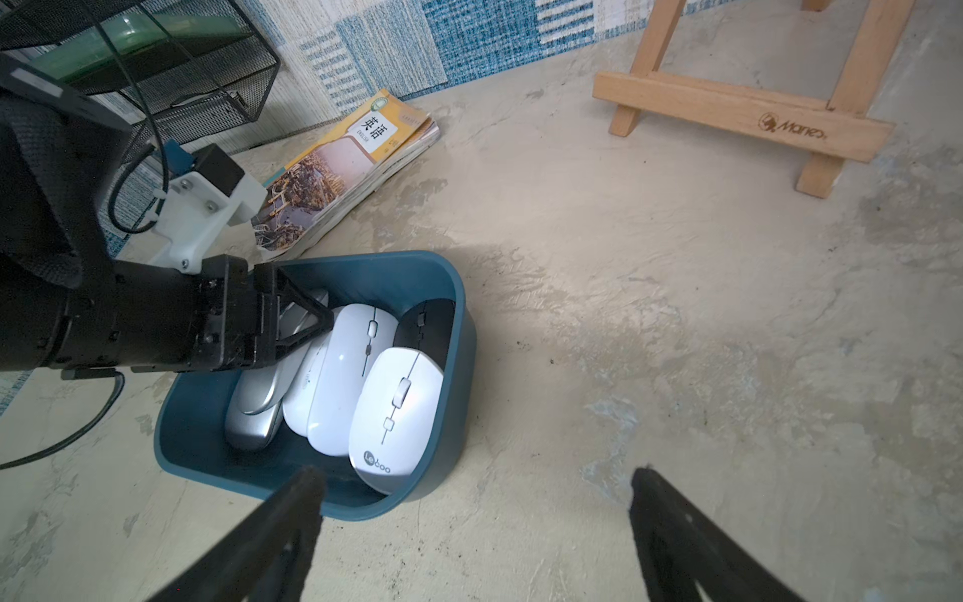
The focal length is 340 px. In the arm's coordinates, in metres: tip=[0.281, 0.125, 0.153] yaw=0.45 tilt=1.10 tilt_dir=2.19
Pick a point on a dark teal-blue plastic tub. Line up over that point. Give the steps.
Dark teal-blue plastic tub: pixel (389, 281)
Spot straight below the gripper: (552, 524)
Gap right in the image ≈ -0.110 m
Gap up in the image ≈ 0.162 m
Image right, in the arm's axes = (cos(yaw), sin(yaw)) = (cos(0.45), sin(0.45)) = (0.900, 0.435)
Image up, in the arm's axes = (-sin(yaw), cos(yaw)) = (-0.435, 0.900)
Move = gap right × image right + gap up × image up = -0.110 × (0.900, 0.435) + 0.162 × (-0.435, 0.900) = (-0.169, 0.098) m
New position = tip + move = (0.281, 0.125) + (-0.169, 0.098) = (0.112, 0.223) m
Distance to move = √((-0.169)² + 0.098²) = 0.195 m
Lined up already (within 0.02 m)? 0.195 ≥ 0.02, so no
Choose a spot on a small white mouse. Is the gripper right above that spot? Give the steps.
Small white mouse: pixel (396, 410)
Spot straight below the gripper: (552, 524)
Gap right in the image ≈ -0.080 m
Gap up in the image ≈ 0.053 m
Image right, in the arm's axes = (cos(yaw), sin(yaw)) = (cos(0.45), sin(0.45)) = (0.900, 0.435)
Image up, in the arm's axes = (-sin(yaw), cos(yaw)) = (-0.435, 0.900)
Move = gap right × image right + gap up × image up = -0.080 × (0.900, 0.435) + 0.053 × (-0.435, 0.900) = (-0.095, 0.013) m
New position = tip + move = (0.281, 0.125) + (-0.095, 0.013) = (0.186, 0.138) m
Distance to move = √((-0.095)² + 0.013²) = 0.096 m
Lined up (within 0.02 m)? 0.096 ≥ 0.02, so no
